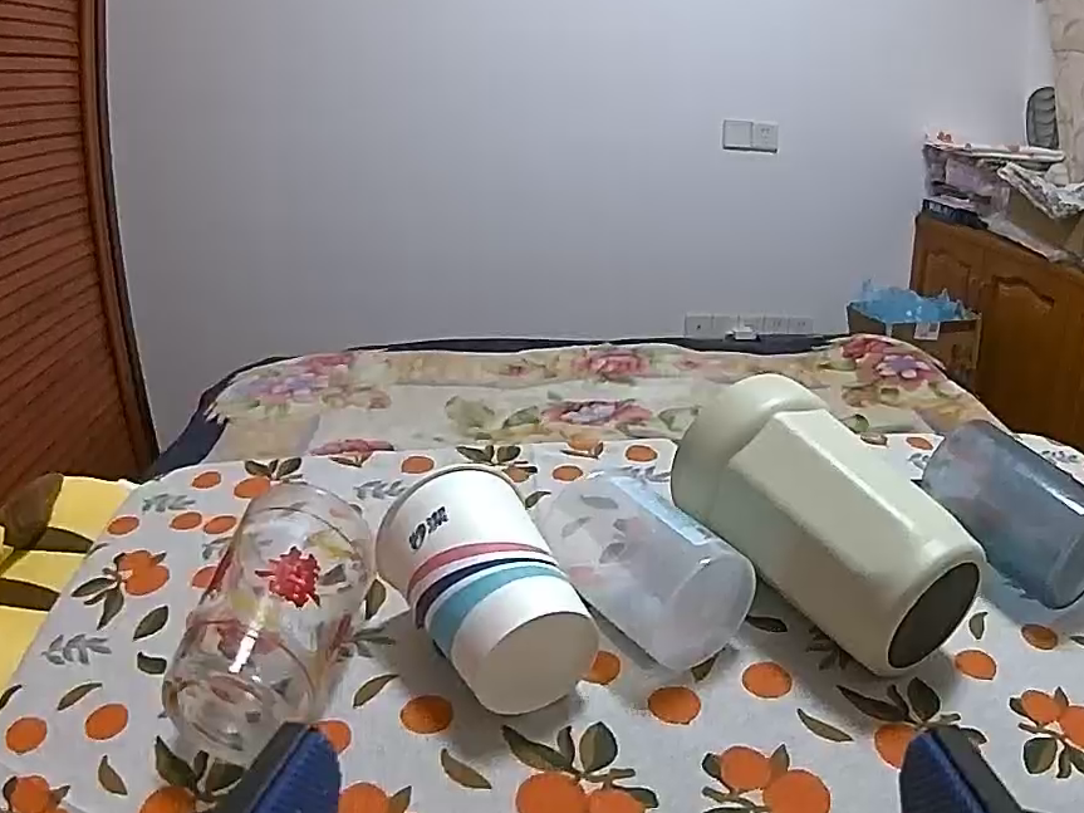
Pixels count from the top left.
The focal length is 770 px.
<question>If a robot misplaced the striped paper cup seen at (486, 587) onto the frosted plastic cup seen at (650, 581)'s location, which direction in the image fixes it, left or right?</question>
<answer>Left</answer>
<question>Is the strip of image to the left of the blue tumbler narrower than the strip to its right?</question>
<answer>No</answer>
<question>Which direction, left or right, is a sideways-moving arm going if it passes over the striped paper cup seen at (486, 587) before the blue tumbler?</question>
<answer>Right</answer>
<question>If this photo were rotated 90 degrees clockwise, would the frosted plastic cup seen at (650, 581) be above or below the cream flask cup seen at (825, 524)?</question>
<answer>Above</answer>
